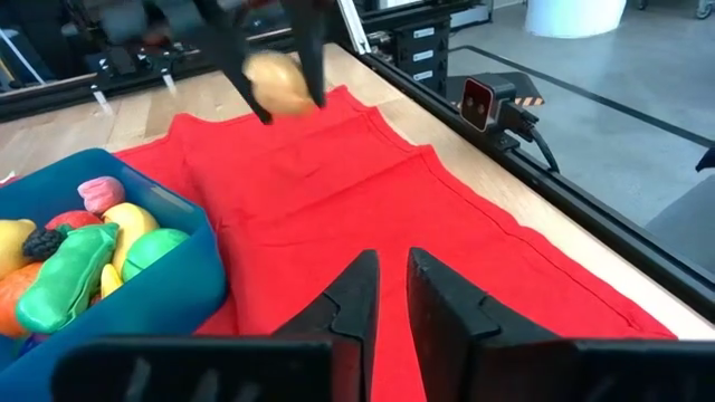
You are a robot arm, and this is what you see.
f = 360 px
Prompt: answer left or right: which way must the small dark bumpy berry move to be horizontally centred in the image?
Response: Right

Prompt: How must the knobbly green vegetable at (53, 302) translate in the camera frame (left/right, up/down, forward/back) to arrive where the small dark bumpy berry at (43, 241) is?
Response: Left by 4.6 cm, up by 2.8 cm and forward by 4.5 cm

Prompt: The gripper's maximum opening is 8 cm. Is the knobbly green vegetable too wide to go between the fingers? Reply YES or NO.
Response: NO

